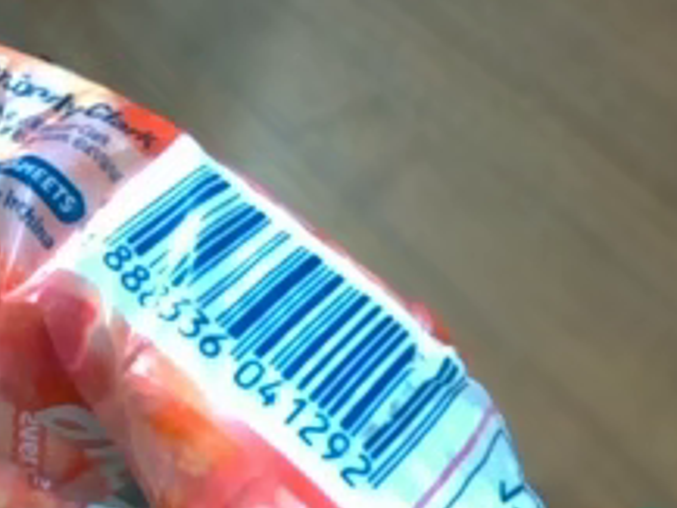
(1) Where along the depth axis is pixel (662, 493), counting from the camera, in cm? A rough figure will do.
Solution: 33 centimeters
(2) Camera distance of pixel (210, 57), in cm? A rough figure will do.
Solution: 44 centimeters
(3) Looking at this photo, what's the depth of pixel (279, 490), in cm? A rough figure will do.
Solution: 7 centimeters
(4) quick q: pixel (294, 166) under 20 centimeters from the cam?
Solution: nope
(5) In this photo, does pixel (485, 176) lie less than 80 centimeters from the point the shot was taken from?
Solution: yep
